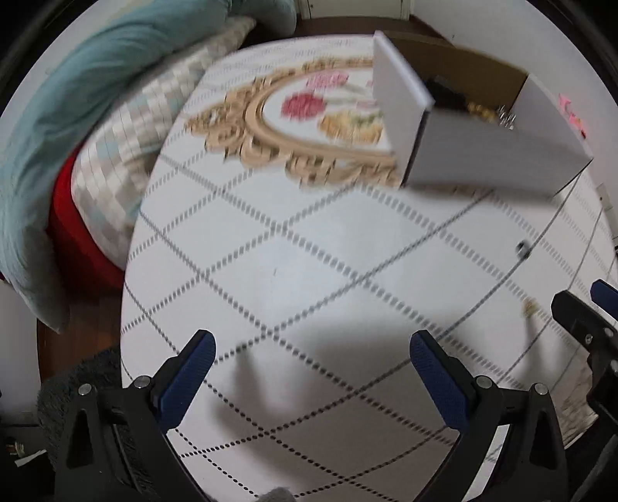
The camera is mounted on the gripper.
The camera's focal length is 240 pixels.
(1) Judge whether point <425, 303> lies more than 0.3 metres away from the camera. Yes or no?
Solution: No
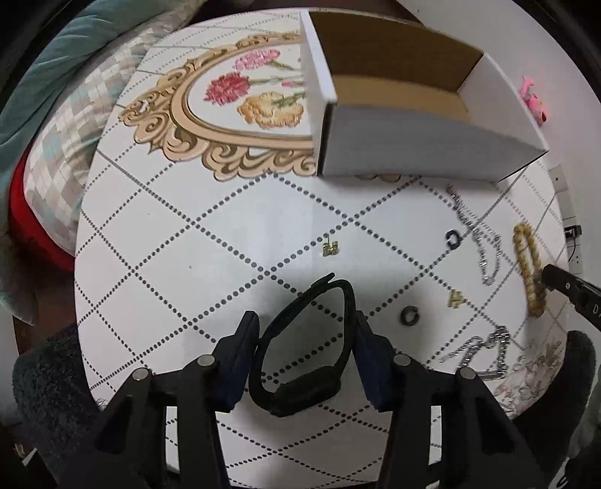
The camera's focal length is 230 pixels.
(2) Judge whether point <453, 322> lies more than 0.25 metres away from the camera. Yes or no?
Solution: No
